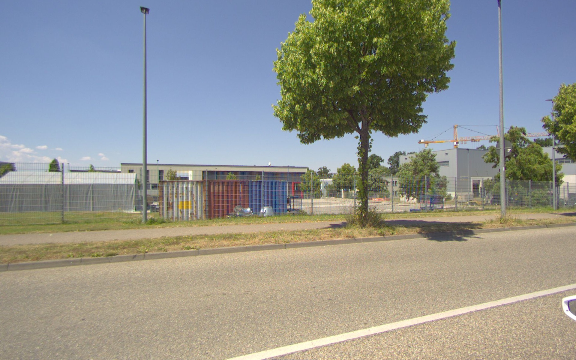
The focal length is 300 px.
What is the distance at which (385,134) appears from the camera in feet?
34.5

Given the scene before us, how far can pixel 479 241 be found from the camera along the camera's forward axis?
7537mm

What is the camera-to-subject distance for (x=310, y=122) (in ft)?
27.9

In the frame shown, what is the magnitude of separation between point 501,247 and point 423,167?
40.1 meters

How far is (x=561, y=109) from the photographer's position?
14.6 meters

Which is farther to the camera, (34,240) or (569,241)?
(569,241)

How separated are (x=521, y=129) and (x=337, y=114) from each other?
3627 centimetres

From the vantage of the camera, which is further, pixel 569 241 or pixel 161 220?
pixel 161 220

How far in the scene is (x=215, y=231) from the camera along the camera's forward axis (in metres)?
8.26

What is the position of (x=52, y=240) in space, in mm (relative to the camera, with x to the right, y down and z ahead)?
(-5563, 1314, 6906)

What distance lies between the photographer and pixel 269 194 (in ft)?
59.4

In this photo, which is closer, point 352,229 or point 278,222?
point 352,229

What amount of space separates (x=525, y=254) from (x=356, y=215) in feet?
12.8

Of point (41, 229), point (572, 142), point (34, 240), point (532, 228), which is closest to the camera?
point (34, 240)

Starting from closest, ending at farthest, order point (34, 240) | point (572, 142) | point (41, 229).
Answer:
1. point (34, 240)
2. point (41, 229)
3. point (572, 142)

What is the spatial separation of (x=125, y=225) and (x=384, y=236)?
7.96 m

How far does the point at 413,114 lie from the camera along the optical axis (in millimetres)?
9487

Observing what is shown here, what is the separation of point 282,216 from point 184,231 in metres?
4.69

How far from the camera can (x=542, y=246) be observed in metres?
7.11

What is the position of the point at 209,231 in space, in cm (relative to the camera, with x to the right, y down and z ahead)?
(-232, 137, 851)

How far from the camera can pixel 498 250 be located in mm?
6682

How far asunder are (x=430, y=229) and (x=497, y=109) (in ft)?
19.0

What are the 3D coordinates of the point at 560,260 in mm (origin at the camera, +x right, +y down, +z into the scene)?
(5345, 1491, 5831)
